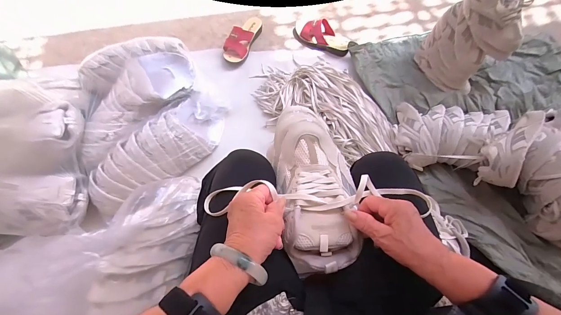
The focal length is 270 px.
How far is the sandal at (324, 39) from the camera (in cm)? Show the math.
Edges: (294, 27), (348, 42)
True size ≈ 21.4 cm
Size in pixels = √((348 − 294)² + (42 − 27)²) = 56 px
Distance from the camera = focal length × true size ÷ size in pixels = 270 × 21.4 ÷ 56 = 103.2 cm
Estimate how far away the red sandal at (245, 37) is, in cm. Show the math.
Edges: (255, 16), (229, 62)
True size ≈ 19.4 cm
Size in pixels = √((255 − 229)² + (62 − 16)²) = 53 px
Distance from the camera = focal length × true size ÷ size in pixels = 270 × 19.4 ÷ 53 = 98.8 cm
